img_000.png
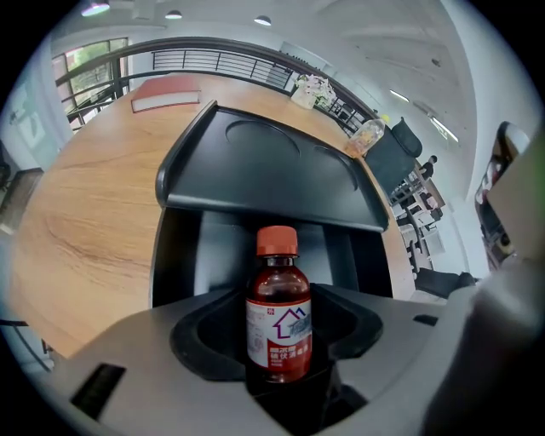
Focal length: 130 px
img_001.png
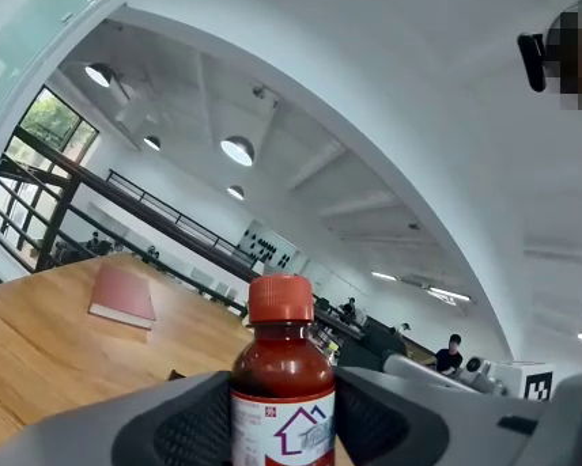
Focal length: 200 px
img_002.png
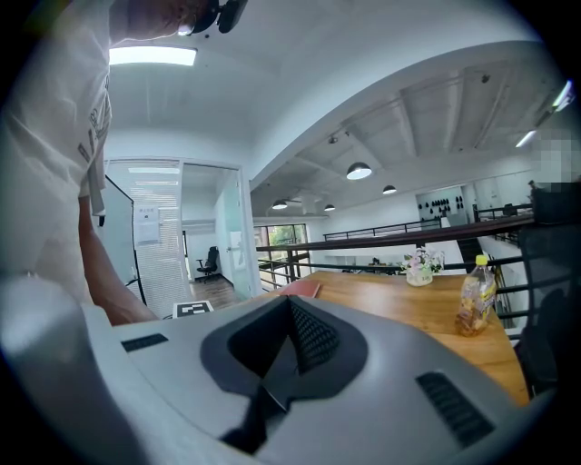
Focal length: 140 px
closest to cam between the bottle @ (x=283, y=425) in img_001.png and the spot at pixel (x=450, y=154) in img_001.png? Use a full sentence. Comparing how far the bottle @ (x=283, y=425) in img_001.png and the spot at pixel (x=450, y=154) in img_001.png are from the camera, the nearer is the bottle @ (x=283, y=425) in img_001.png.
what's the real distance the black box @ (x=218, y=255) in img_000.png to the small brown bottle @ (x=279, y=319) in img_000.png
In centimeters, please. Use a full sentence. The black box @ (x=218, y=255) in img_000.png and the small brown bottle @ (x=279, y=319) in img_000.png are 8.0 cm apart.
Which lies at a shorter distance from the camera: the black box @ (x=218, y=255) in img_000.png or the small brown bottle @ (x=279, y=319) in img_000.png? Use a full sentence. Of the small brown bottle @ (x=279, y=319) in img_000.png and the black box @ (x=218, y=255) in img_000.png, the one nearer the lens is the small brown bottle.
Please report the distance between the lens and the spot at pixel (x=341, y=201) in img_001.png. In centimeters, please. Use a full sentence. The spot at pixel (x=341, y=201) in img_001.png has a depth from the camera of 557.2 cm.
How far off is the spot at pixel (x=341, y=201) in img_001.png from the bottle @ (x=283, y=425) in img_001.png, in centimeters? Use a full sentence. The distance of the bottle @ (x=283, y=425) in img_001.png from the spot at pixel (x=341, y=201) in img_001.png is about 576.5 cm.
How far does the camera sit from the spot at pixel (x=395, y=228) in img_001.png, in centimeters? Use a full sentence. The spot at pixel (x=395, y=228) in img_001.png lies at roughly 487.8 cm from the camera.
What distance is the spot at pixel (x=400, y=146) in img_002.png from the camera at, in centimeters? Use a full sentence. Measured from the camera, the spot at pixel (x=400, y=146) in img_002.png is 350.3 cm away.
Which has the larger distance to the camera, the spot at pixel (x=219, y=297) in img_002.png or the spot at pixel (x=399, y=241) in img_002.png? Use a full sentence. Seen from the camera, of the spot at pixel (x=219, y=297) in img_002.png and the spot at pixel (x=399, y=241) in img_002.png the further one is the spot at pixel (x=219, y=297) in img_002.png.
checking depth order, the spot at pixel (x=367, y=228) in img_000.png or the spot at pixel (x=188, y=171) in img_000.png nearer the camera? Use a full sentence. Of the spot at pixel (x=188, y=171) in img_000.png and the spot at pixel (x=367, y=228) in img_000.png, the one nearer the lens is the spot at pixel (x=188, y=171) in img_000.png.
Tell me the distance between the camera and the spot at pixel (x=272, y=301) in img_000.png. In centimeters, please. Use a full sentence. The distance between the lens and the spot at pixel (x=272, y=301) in img_000.png is 6.9 cm.
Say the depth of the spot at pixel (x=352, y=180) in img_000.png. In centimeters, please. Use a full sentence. The distance from the camera to the spot at pixel (x=352, y=180) in img_000.png is 16.4 cm.
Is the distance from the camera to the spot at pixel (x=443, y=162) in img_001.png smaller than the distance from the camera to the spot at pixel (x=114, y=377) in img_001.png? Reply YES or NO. NO
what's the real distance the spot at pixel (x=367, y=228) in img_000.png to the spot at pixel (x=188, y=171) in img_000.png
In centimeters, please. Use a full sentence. A string stretched from the spot at pixel (x=367, y=228) in img_000.png to the spot at pixel (x=188, y=171) in img_000.png would measure 18.0 cm.
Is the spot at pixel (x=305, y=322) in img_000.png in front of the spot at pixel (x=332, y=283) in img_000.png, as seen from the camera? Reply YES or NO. YES
